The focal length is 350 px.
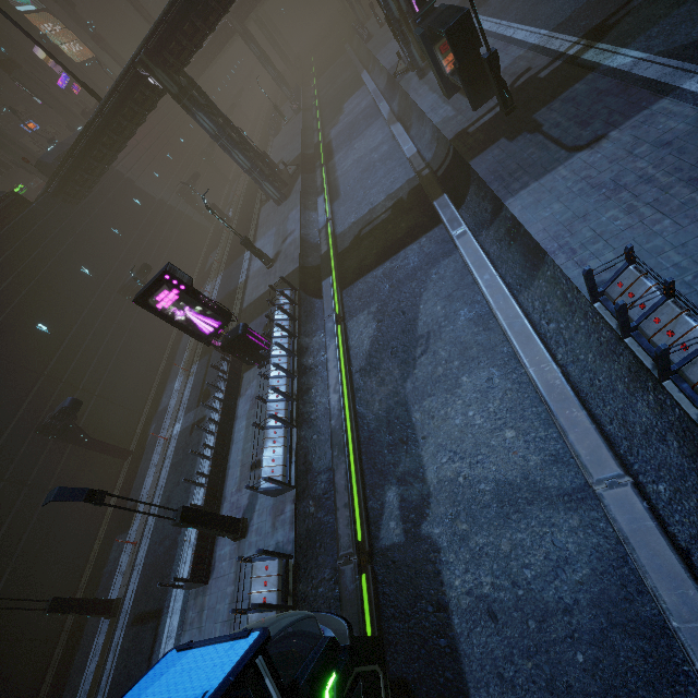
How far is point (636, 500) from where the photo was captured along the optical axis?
6.55m

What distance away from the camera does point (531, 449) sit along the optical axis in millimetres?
8773

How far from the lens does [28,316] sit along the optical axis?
2131 centimetres

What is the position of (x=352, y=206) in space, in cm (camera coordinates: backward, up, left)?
(-2267, 925, -25)

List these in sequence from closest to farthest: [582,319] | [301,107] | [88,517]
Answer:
[582,319]
[88,517]
[301,107]

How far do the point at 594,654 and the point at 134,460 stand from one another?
73.9 ft

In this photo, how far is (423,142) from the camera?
20672 millimetres

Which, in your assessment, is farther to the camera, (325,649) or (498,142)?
(498,142)

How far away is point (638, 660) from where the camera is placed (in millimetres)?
6039

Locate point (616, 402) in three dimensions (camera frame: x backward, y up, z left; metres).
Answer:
(-7.95, -1.23, -6.10)

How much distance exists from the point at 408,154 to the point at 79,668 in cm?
2830

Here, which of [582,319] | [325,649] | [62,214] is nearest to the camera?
[325,649]

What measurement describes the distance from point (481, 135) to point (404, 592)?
1761 centimetres

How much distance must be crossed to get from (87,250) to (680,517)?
34.9 metres

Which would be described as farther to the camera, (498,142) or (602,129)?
(498,142)

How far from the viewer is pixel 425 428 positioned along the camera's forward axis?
10969 millimetres

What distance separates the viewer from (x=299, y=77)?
60062mm

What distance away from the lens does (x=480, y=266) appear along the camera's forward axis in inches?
473

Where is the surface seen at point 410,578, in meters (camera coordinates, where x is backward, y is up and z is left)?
(-8.99, -5.92, -1.59)

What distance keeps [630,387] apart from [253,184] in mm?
40722

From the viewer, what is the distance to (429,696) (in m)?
7.55

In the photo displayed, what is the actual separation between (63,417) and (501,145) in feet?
79.4

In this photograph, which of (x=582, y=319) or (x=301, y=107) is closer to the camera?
(x=582, y=319)
